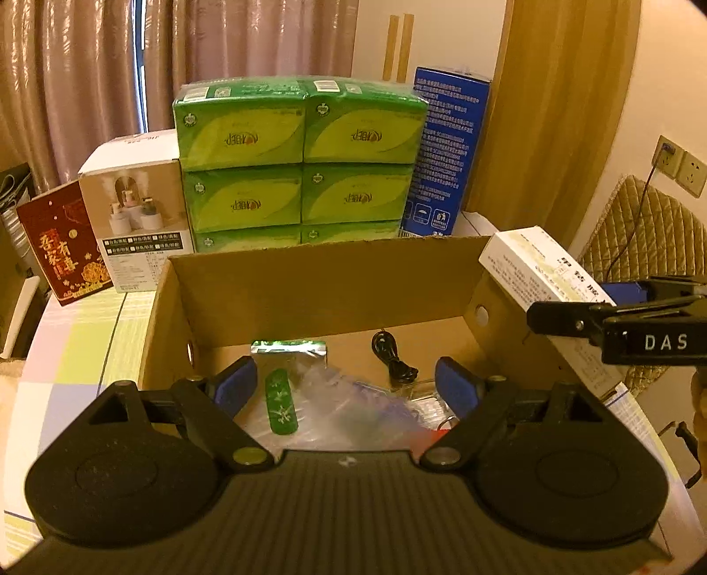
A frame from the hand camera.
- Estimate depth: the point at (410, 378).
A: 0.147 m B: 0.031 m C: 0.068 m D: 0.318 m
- D
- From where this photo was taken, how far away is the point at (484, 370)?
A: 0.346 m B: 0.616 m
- A
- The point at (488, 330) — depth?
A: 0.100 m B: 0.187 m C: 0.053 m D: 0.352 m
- D
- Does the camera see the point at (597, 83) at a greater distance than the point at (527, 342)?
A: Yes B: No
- A
